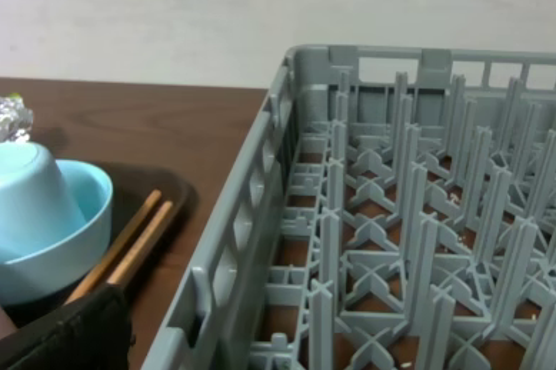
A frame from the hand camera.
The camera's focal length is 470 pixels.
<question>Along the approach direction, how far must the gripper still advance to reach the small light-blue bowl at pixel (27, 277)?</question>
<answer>0.149 m</answer>
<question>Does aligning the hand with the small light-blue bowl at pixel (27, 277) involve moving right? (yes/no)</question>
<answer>no</answer>
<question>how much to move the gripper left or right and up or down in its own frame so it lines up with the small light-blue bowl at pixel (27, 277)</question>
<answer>left: 0.195 m, down: 0.113 m</answer>
